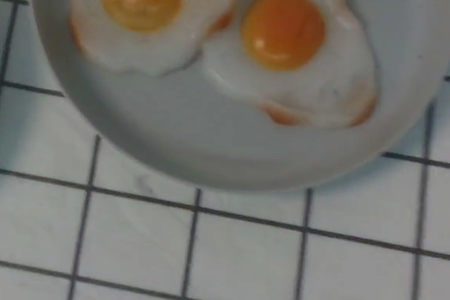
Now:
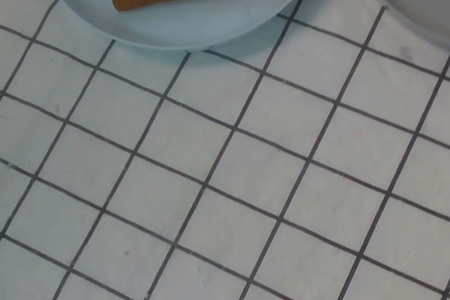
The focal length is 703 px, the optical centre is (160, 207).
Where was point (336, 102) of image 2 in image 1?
[73, 276]
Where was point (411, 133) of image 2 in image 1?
[177, 299]
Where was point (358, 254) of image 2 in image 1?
out of view
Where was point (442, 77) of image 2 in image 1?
[197, 209]
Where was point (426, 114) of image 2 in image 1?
[189, 268]
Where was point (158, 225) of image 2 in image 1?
out of view
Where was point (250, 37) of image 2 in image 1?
out of view
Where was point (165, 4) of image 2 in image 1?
out of view
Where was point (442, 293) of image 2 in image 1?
out of view
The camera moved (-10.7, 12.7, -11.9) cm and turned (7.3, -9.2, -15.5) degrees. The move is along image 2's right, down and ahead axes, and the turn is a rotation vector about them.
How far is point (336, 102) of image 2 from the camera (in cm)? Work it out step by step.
Match in image 1: (73, 276)
Lens distortion: small
Corrected for the turn = (73, 276) rotated by (-7.3, 9.2, 15.5) degrees = (157, 355)
Disparity in y = 355 - 102 = 253 px
Pixels from centre = 355 - 207 = 148 px
Depth = (focal length × move down - pixels from centre × move ahead) / disparity = (703 × 12.7 - 148 × (-11.9)) / 253 = (8928.1 - (-1761.2)) / 253 = 10689.3 / 253 = 42.3 cm
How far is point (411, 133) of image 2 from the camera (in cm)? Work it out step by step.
Match in image 1: (177, 299)
Lens distortion: small
Corrected for the turn = (177, 299) rotated by (-7.3, 9.2, 15.5) degrees = (253, 410)
Disparity in y = 410 - 133 = 277 px
Pixels from centre = 410 - 207 = 203 px
Depth = (focal length × move down - pixels from centre × move ahead) / disparity = (703 × 12.7 - 203 × (-11.9)) / 277 = (8928.1 - (-2415.7)) / 277 = 11343.8 / 277 = 41.0 cm
